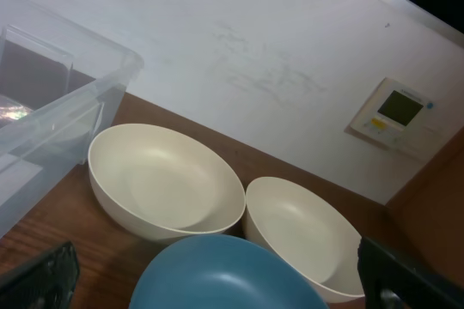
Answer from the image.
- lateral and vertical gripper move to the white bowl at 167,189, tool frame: 6 centimeters left / 14 centimeters down
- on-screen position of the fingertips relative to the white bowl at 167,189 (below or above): below
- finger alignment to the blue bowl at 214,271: 0 centimeters right / 16 centimeters down
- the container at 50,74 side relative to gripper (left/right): left
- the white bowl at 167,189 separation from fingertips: 31 centimeters
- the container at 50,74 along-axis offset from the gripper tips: 33 centimeters
